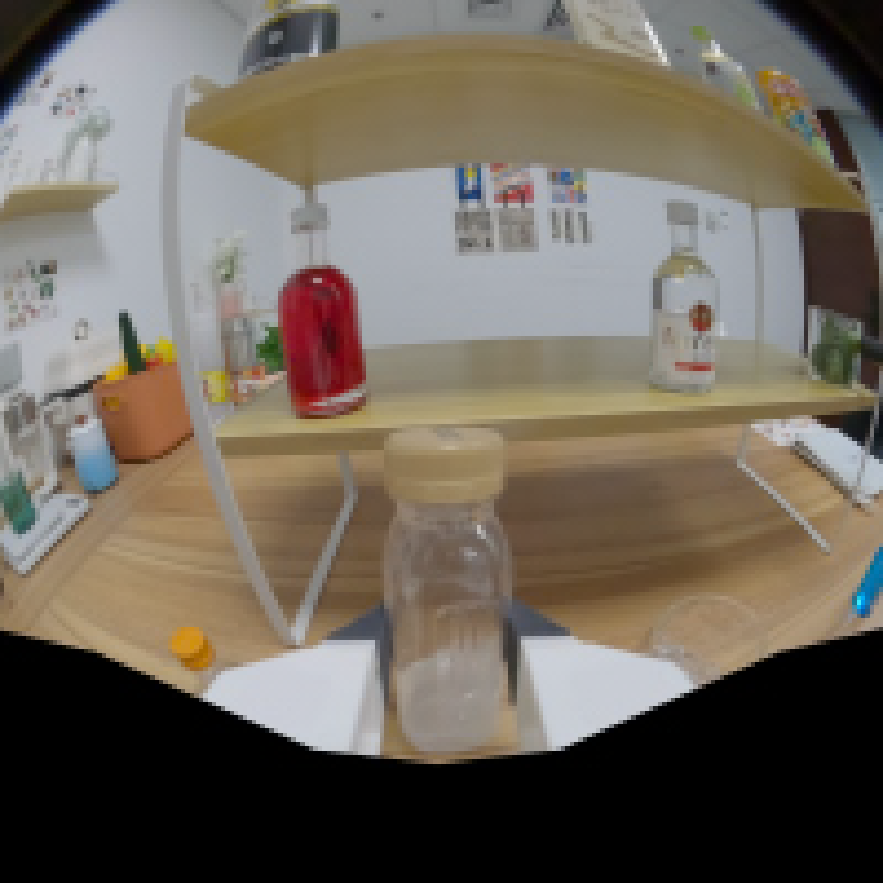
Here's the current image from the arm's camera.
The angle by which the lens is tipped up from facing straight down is 66°.
